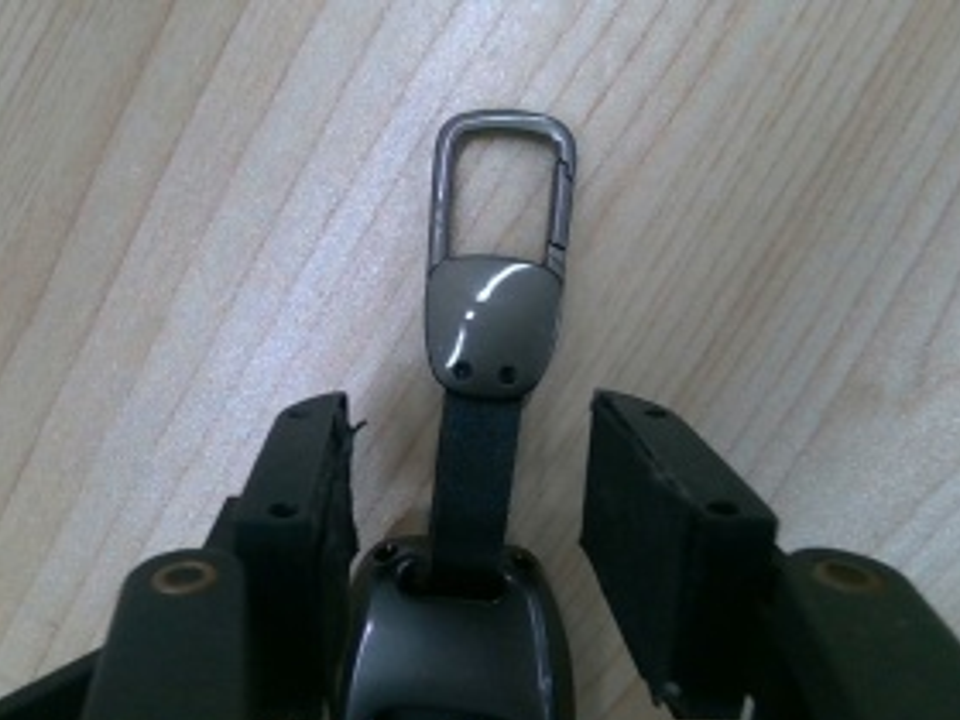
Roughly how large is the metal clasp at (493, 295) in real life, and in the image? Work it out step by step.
Physical size ≈ 4.3 cm
Edges: (486, 395), (508, 111)
Size in pixels = sqrt((508 - 486)^2 + (395 - 111)^2) = 285 px
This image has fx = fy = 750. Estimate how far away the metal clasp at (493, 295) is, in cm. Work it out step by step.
Distance from the camera = focal length * physical size / size in pixels = 750 * 4.3 / 285 = 11.3 cm
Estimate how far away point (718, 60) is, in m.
0.109
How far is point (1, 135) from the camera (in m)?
0.122
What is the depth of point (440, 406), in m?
0.122
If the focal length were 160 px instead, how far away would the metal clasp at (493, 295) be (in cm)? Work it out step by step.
Distance from the camera = focal length * physical size / size in pixels = 160 * 4.3 / 285 = 2.4 cm
